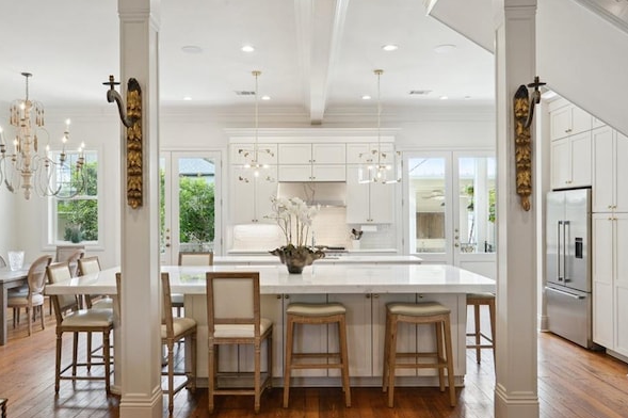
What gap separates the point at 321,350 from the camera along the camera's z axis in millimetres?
3640

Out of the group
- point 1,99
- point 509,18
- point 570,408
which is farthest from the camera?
point 1,99

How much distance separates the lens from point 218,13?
12.3ft

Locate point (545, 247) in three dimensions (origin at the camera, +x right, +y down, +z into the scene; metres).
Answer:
(2.73, 0.46, 5.49)

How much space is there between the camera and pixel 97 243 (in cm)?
729

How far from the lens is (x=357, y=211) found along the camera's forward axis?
699 cm

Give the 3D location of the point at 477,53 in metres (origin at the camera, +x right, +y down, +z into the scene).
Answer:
(1.69, -1.60, 4.80)

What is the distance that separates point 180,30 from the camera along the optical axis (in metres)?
4.08

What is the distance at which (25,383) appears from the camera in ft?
12.6

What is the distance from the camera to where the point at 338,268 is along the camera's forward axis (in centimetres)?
457

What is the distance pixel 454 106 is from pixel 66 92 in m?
5.59

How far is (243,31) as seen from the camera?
4118 mm

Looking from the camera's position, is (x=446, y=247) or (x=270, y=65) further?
(x=446, y=247)

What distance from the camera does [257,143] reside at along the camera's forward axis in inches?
273

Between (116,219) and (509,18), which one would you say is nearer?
(509,18)

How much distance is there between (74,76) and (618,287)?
20.6 ft

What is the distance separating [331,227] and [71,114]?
442cm

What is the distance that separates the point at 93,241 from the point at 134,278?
5233mm

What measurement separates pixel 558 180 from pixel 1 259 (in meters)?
7.26

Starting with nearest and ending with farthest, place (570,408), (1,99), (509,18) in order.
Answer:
(509,18), (570,408), (1,99)

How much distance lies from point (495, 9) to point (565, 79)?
1.33 meters

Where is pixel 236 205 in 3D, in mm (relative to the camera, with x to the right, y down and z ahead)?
(-1156, -55, 6872)

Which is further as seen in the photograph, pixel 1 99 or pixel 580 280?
pixel 1 99
